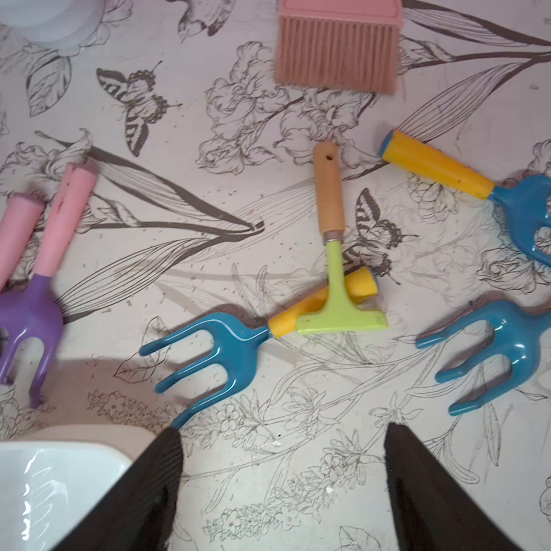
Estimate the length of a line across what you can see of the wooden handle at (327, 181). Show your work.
True size ≈ 8.4 cm
Endpoints: (325, 141), (332, 239)
Apparent size = √((332 − 325)² + (239 − 141)²) = 98 px
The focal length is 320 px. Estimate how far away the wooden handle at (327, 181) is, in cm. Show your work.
Distance = focal length × true size ÷ apparent size = 320 × 8.4 ÷ 98 = 27.4 cm
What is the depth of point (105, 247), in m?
0.31
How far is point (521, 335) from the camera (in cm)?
27.3
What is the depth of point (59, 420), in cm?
30.2
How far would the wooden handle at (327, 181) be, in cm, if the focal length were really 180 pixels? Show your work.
Distance = focal length × true size ÷ apparent size = 180 × 8.4 ÷ 98 = 15.4 cm
